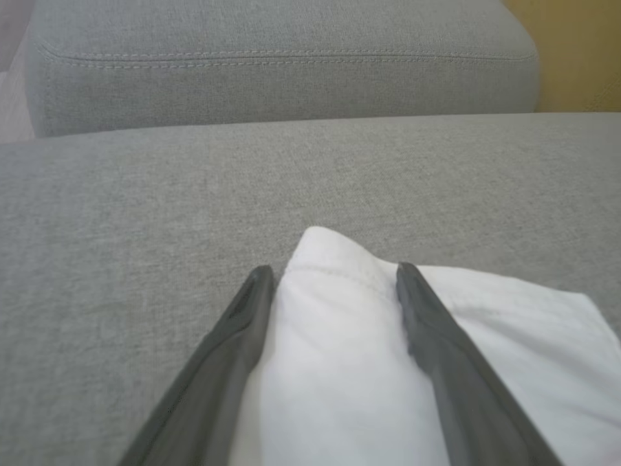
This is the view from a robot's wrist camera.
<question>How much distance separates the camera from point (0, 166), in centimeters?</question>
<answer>12.7</answer>
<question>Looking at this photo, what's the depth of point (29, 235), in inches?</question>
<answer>4.2</answer>
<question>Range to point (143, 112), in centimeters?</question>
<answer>25.9</answer>
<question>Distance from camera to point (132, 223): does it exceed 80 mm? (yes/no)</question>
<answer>yes</answer>
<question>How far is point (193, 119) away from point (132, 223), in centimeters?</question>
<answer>18.8</answer>
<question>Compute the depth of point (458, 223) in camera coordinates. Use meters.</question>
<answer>0.122</answer>
